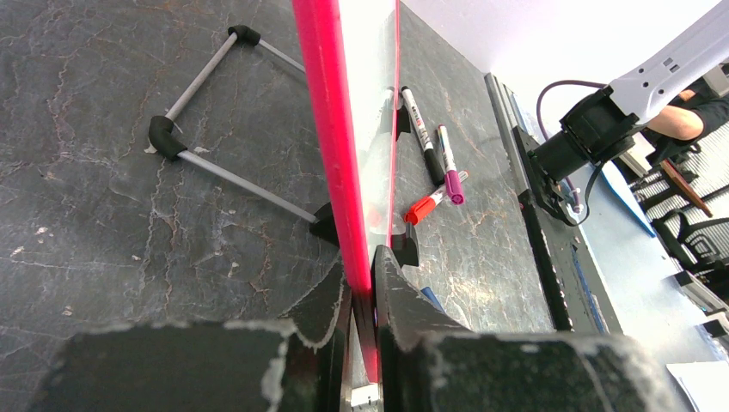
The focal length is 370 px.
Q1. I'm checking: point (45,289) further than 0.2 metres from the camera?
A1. no

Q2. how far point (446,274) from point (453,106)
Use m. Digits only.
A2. 0.308

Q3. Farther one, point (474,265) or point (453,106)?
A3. point (453,106)

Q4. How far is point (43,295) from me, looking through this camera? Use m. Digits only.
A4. 0.132

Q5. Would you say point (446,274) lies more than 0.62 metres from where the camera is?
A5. no

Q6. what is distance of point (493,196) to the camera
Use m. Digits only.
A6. 0.430

